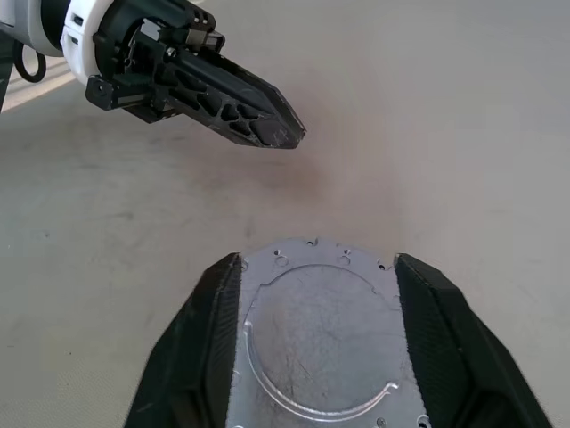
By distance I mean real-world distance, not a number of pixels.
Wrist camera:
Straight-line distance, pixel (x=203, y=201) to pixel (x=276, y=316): 12.6 cm.
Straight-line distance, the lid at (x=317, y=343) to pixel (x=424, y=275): 4.8 cm.
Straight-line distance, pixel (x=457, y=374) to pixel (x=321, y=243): 7.9 cm.
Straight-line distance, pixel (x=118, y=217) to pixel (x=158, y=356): 17.3 cm.
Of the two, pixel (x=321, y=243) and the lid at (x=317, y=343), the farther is pixel (x=321, y=243).
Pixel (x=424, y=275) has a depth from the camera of 8.8 cm.
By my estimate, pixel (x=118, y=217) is 22.1 cm from the camera.
